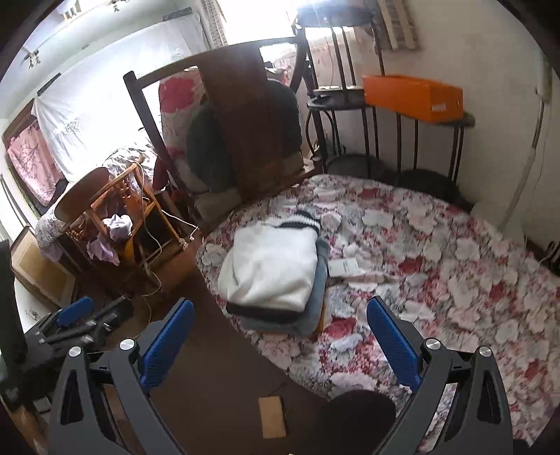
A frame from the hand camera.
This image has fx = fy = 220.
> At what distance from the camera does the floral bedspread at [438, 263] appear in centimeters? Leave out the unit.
51.3
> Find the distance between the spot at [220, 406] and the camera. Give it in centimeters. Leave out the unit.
62.9
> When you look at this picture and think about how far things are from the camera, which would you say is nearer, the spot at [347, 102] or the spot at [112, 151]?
spot at [347, 102]
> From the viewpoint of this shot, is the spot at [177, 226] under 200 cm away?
Yes
